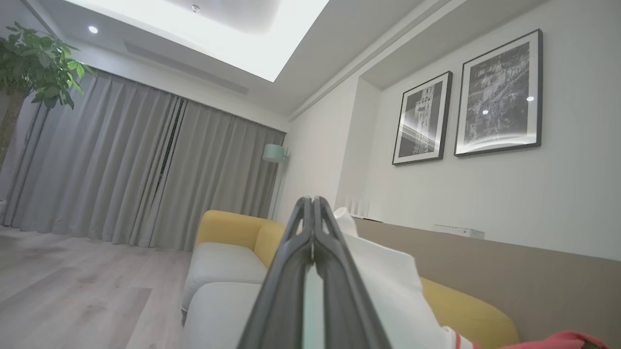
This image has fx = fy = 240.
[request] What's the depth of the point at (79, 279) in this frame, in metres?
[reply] 1.661 metres.
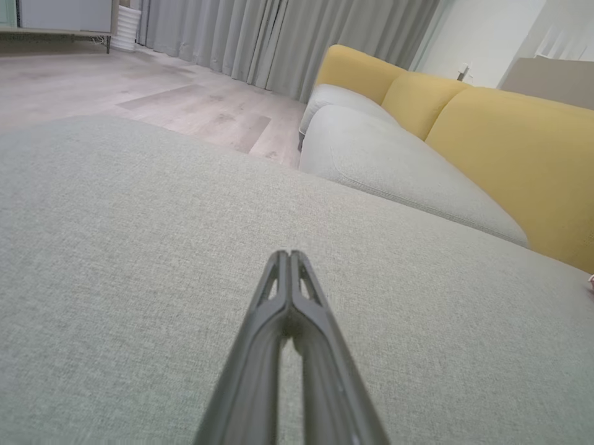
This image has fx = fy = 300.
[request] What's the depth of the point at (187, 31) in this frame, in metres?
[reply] 3.291 metres.
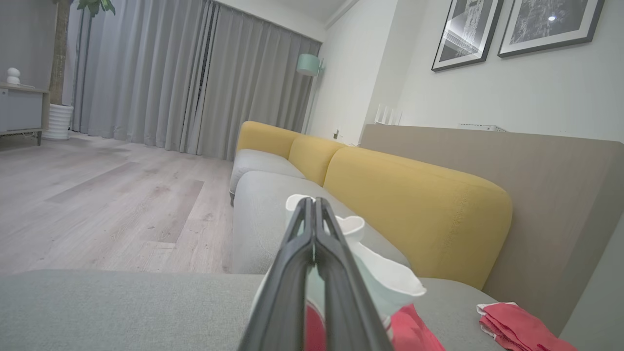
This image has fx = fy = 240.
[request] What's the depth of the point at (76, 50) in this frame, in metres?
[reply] 2.703 metres.
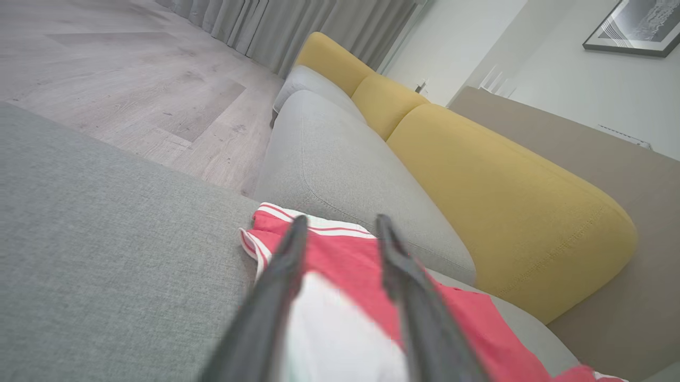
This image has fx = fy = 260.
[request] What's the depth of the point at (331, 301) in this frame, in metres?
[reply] 0.212 metres.
